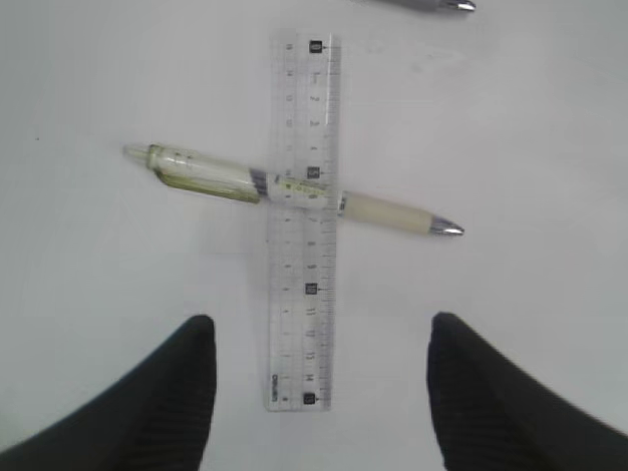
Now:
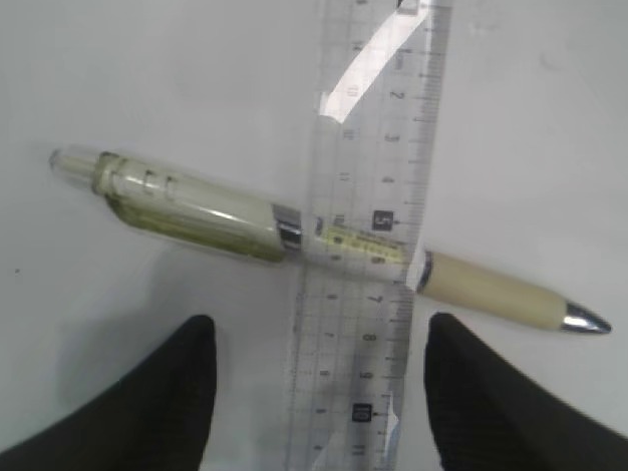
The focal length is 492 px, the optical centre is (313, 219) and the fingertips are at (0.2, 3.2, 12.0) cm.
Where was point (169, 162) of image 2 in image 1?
[186, 146]
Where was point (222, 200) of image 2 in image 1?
[220, 168]
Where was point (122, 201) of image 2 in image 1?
[163, 172]
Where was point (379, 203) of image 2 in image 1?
[310, 162]
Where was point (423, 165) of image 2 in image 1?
[334, 137]
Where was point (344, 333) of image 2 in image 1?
[296, 241]
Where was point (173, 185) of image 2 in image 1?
[191, 161]
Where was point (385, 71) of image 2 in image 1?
[306, 86]
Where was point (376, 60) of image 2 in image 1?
[301, 80]
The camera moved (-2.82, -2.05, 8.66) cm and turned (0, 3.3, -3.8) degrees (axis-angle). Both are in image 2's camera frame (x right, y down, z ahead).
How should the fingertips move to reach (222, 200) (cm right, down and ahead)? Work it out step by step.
Match in image 1: (220, 168)
Lens distortion: small
With the camera's turn undone = (220, 168) rotated by (0, -3.3, 3.8) degrees = (194, 160)
Shift in y = 160 - 200 = -40 px
Pixels from centre = 160 - 219 = -59 px
Depth = (focal length · move down - pixels from centre · move ahead) / shift = (492 · (-2.05) - (-59) · 8.66) / (-40) = (-1008.6 - (-510.94)) / (-40) = -497.66 / (-40) = 12.4 cm
Right of the camera = (x - centre x) · depth / focal length = (222 - 313) · 12.4 / 492 = -2.3 cm
Down from the camera = (y - centre y) · depth / focal length = (200 - 219) · 12.4 / 492 = -0.5 cm
From the fingertips = (right, down, depth) - fingertips = (-2.3, -0.5, 12.4) - (0.2, 3.2, 12.0) = (-2.5, -3.7, 0.4) cm
Between the fingers? no
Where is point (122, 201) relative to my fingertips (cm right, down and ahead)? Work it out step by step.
Match in image 1: (163, 172)
Lens distortion: small
With the camera's turn undone = (163, 172) rotated by (0, -3.3, 3.8) degrees = (135, 160)
Shift in y = 160 - 201 = -41 px
Pixels from centre = 160 - 219 = -59 px
Depth = (focal length · move down - pixels from centre · move ahead) / shift = (492 · (-2.05) - (-59) · 8.66) / (-41) = (-1008.6 - (-510.94)) / (-41) = -497.66 / (-41) = 12.1 cm
Right of the camera = (x - centre x) · depth / focal length = (122 - 313) · 12.1 / 492 = -4.7 cm
Down from the camera = (y - centre y) · depth / focal length = (201 - 219) · 12.1 / 492 = -0.4 cm
From the fingertips = (right, down, depth) - fingertips = (-4.7, -0.4, 12.1) - (0.2, 3.2, 12.0) = (-4.9, -3.6, 0.1) cm
Between the fingers? no
